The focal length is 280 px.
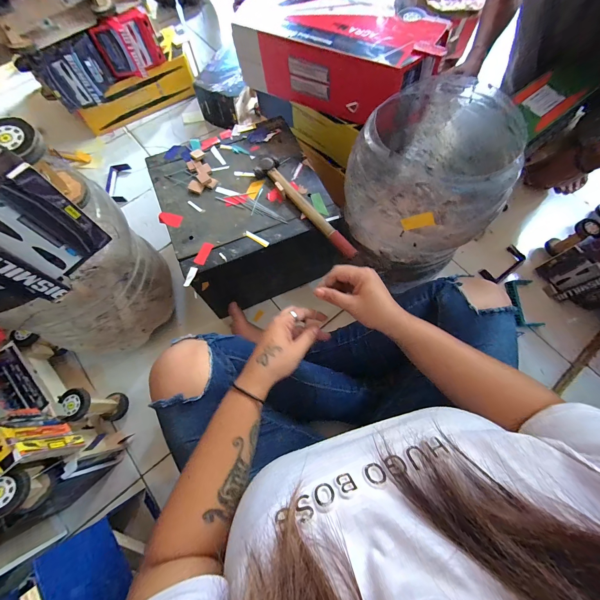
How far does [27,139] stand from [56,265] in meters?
0.12

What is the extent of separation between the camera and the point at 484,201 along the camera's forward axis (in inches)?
14.43

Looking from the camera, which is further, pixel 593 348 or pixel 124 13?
pixel 124 13

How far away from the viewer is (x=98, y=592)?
334 millimetres

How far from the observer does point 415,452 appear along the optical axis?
22.9 cm

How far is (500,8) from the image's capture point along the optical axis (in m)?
0.63

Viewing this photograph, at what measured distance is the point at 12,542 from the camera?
0.49 m

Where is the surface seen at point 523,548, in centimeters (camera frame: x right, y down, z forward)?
(11.6, 12.9, 14.8)

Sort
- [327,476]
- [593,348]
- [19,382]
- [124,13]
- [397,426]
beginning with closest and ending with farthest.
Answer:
1. [327,476]
2. [397,426]
3. [19,382]
4. [593,348]
5. [124,13]

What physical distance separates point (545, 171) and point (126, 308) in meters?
1.06

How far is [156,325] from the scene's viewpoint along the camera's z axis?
55.9 centimetres

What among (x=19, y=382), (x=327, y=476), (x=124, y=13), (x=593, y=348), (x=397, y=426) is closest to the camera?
(x=327, y=476)

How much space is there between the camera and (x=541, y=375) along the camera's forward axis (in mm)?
586

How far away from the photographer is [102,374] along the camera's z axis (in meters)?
0.59

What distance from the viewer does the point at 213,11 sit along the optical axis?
1.05m

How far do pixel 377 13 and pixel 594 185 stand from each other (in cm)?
70.7

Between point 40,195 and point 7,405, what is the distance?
40.9cm

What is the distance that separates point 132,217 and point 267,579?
0.78 m

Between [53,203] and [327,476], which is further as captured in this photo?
[53,203]

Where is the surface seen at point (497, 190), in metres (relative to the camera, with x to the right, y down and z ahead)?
(0.250, -0.139, 0.360)

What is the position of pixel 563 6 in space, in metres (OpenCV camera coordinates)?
(0.549, -0.610, 0.591)

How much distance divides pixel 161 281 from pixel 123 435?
11.97 inches

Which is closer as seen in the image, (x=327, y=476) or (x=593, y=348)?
(x=327, y=476)
